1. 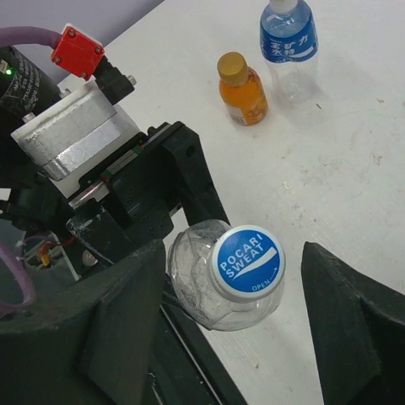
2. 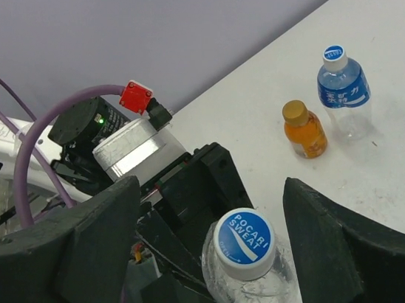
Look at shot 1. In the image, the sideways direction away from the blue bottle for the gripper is left.
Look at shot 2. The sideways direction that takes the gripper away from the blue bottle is left.
